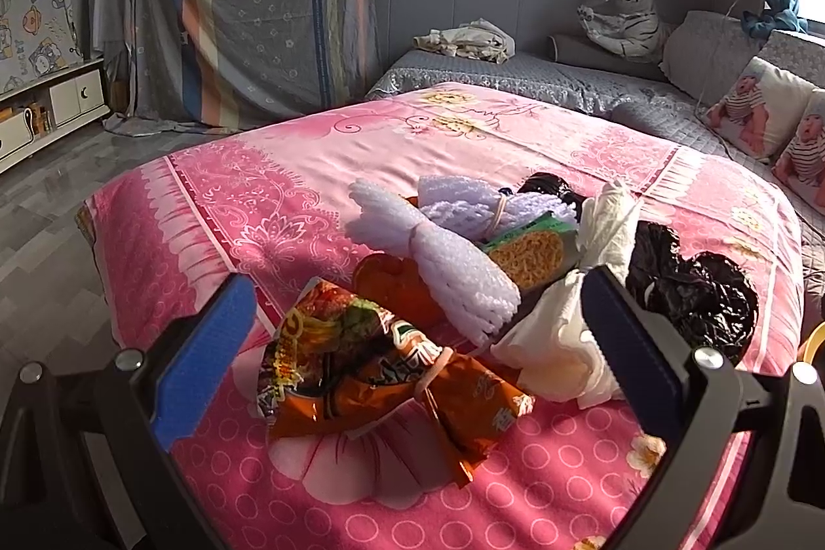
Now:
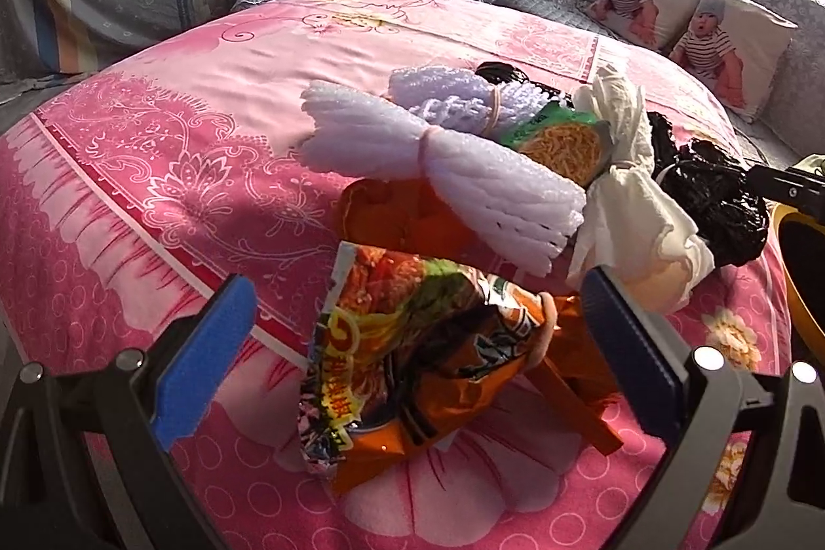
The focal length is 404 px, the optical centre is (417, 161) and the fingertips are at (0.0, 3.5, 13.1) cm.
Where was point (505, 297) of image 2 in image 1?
[403, 337]
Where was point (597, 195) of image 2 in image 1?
[549, 292]
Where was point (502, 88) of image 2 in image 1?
[512, 198]
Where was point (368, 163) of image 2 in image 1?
[381, 242]
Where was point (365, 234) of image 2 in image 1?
[366, 289]
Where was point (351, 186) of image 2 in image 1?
[369, 256]
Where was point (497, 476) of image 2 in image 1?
[377, 471]
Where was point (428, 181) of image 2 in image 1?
[415, 262]
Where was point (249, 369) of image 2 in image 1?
[259, 353]
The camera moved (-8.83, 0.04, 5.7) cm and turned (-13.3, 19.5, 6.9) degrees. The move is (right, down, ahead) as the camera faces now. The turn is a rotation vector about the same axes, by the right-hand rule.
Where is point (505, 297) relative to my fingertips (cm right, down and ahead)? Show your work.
Match in image 1: (403, 337)
Lens distortion: small
Without the rotation = (403, 337) rotated by (13.3, -19.5, -6.9) degrees = (280, 249)
Shift in x = 280 − 505 = -225 px
Pixels from centre = 280 − 417 = -137 px
Depth = (focal length × move right − pixels from centre × move ahead) / shift = (404 × (-8.83) − (-137) × 5.7) / (-225) = (-3567.32 − (-780.9)) / (-225) = -2786.42 / (-225) = 12.4 cm
Right of the camera ≈ 2.9 cm
Down from the camera ≈ 4.4 cm
Offset = (right, down, depth) − fingertips = (2.9, 4.4, 12.4) − (0.0, 3.5, 13.1) = (2.9, 0.9, -0.7) cm
Is that point where the fingertips would close? maybe
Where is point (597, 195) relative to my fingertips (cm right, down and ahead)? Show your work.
Match in image 1: (549, 292)
Lens distortion: small
Without the rotation = (549, 292) rotated by (13.3, -19.5, -6.9) degrees = (412, 182)
Shift in x = 412 − 597 = -185 px
Pixels from centre = 412 − 417 = -5 px
Depth = (focal length × move right − pixels from centre × move ahead) / shift = (404 × (-8.83) − (-5) × 5.7) / (-185) = (-3567.32 − (-28.5)) / (-185) = -3538.82 / (-185) = 19.1 cm
Right of the camera ≈ 9.2 cm
Down from the camera ≈ 1.7 cm
Offset = (right, down, depth) − fingertips = (9.2, 1.7, 19.1) − (0.0, 3.5, 13.1) = (9.2, -1.8, 6.0) cm
Is that point where the fingertips would close? no
